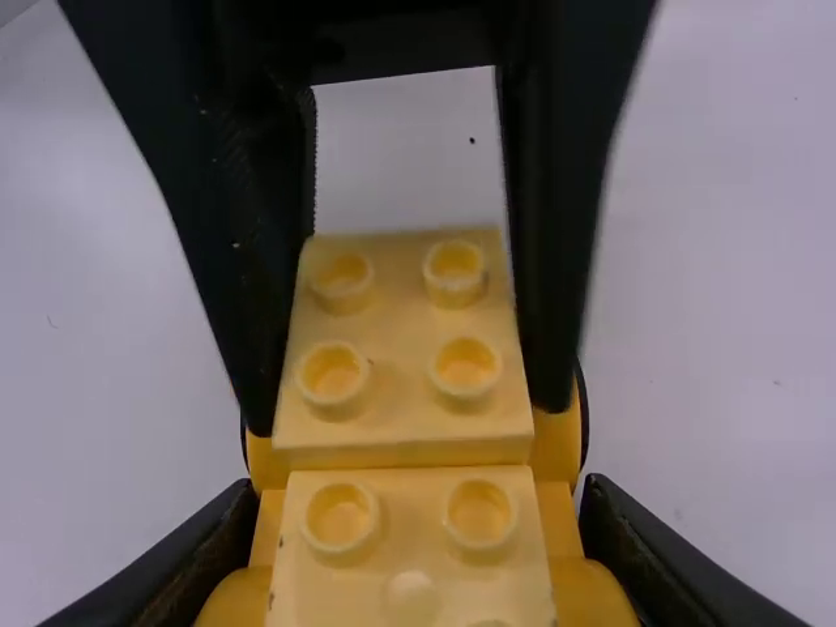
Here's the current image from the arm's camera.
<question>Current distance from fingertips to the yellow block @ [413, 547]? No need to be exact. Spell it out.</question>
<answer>Three centimetres.</answer>
